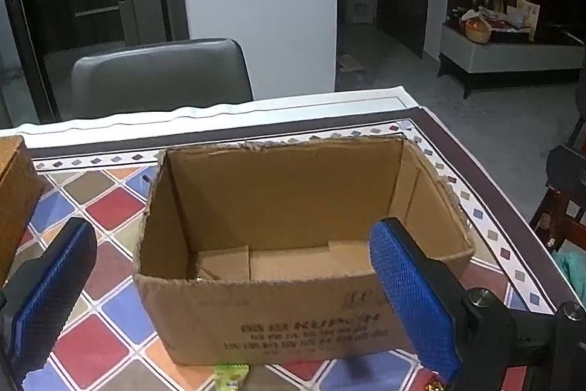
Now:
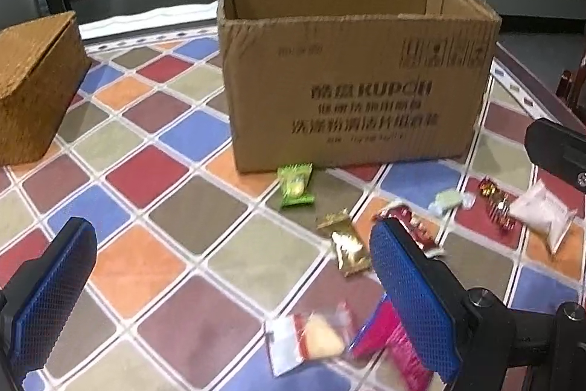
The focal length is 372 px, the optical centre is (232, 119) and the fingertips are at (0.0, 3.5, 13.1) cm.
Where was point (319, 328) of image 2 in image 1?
out of view
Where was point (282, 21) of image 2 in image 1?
[201, 283]
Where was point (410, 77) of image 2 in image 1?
[353, 313]
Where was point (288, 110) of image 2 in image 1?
[218, 337]
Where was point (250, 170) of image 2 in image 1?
[187, 363]
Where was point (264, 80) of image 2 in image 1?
[188, 319]
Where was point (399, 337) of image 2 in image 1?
out of view
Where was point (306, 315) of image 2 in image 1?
out of view
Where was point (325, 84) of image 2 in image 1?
[256, 323]
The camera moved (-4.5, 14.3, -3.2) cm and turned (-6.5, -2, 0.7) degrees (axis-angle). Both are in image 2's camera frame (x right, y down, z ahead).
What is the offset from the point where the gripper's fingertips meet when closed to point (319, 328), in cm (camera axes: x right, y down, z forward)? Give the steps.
In image 1: out of view, so can't triangulate
Estimated depth ~ 21.1 cm
Right of the camera ~ 5.7 cm
Down from the camera ~ 13.6 cm
From the fingertips = (right, down, depth) - fingertips = (5.7, 13.6, 21.1) - (0.0, 3.5, 13.1) = (5.7, 10.1, 8.0) cm
Between the fingers? no
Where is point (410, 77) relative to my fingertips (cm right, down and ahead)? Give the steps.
In image 1: (353, 313)
Lens distortion: too large to triangulate
Estimated depth ~ 26.9 cm
Right of the camera ~ 14.0 cm
Down from the camera ~ -3.4 cm
From the fingertips = (right, down, depth) - fingertips = (14.0, -3.4, 26.9) - (0.0, 3.5, 13.1) = (14.0, -6.9, 13.8) cm
Between the fingers? no
